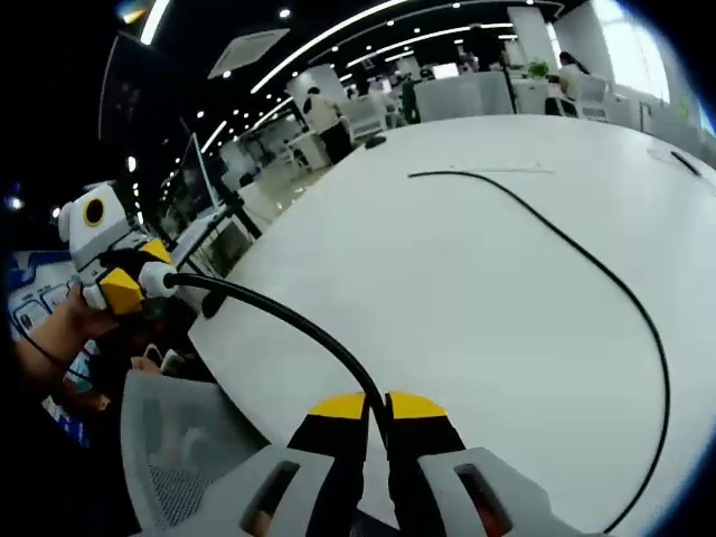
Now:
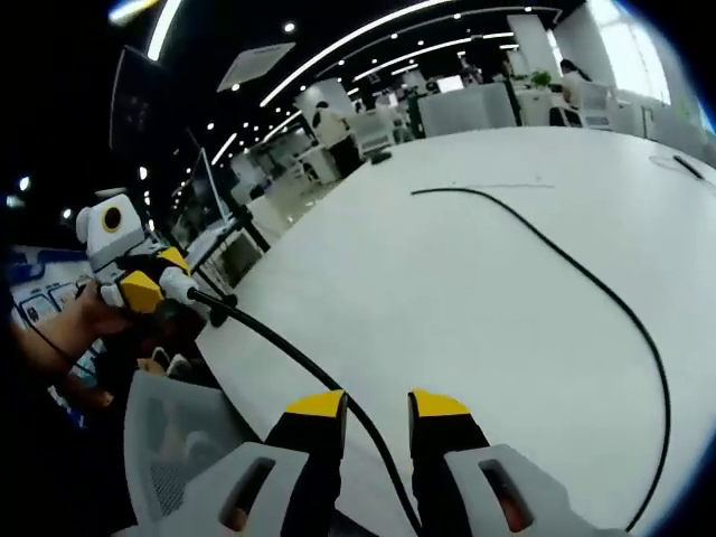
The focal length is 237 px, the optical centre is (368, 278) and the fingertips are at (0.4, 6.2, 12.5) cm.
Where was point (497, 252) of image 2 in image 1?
[500, 235]
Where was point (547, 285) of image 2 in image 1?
[552, 269]
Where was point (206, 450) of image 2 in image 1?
[206, 449]
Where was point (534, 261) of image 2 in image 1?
[537, 245]
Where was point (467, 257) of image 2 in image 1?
[469, 240]
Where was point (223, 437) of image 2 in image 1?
[222, 434]
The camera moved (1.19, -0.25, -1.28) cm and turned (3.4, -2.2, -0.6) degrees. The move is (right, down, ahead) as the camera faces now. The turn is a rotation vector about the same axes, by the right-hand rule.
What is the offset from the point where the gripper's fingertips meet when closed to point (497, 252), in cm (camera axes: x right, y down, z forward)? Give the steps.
Same point in image 1: (500, 235)
Lens distortion: too large to triangulate
Depth by eye ~ 29.3 cm
Right of the camera ~ 17.8 cm
Down from the camera ~ -3.6 cm
From the fingertips = (right, down, depth) - fingertips = (17.8, -3.6, 29.3) - (0.4, 6.2, 12.5) = (17.4, -9.8, 16.8) cm
Between the fingers? no
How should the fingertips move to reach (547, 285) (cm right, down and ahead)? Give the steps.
Same point in image 1: (552, 269)
Lens distortion: too large to triangulate
Depth by eye ~ 21.8 cm
Right of the camera ~ 20.7 cm
Down from the camera ~ 0.8 cm
From the fingertips = (right, down, depth) - fingertips = (20.7, 0.8, 21.8) - (0.4, 6.2, 12.5) = (20.3, -5.4, 9.3) cm
Between the fingers? no
